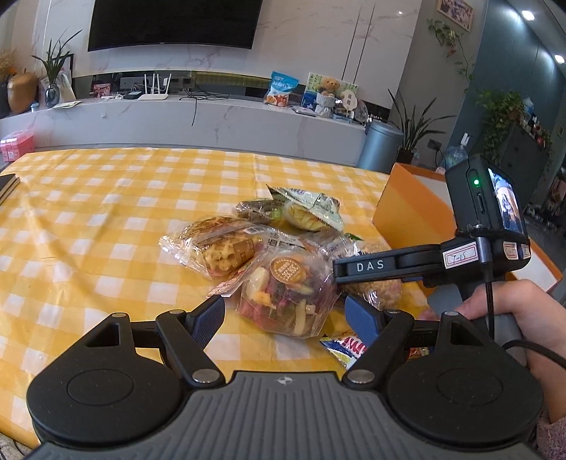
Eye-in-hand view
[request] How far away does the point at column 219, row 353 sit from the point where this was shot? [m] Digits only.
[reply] 0.212
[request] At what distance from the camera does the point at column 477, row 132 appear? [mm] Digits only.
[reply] 2090
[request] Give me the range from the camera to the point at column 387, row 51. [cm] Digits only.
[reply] 162.1
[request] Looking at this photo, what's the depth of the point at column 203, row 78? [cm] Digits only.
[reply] 163.3
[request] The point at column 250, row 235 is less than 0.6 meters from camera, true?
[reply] yes
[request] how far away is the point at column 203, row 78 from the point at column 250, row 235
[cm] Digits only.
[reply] 185.1
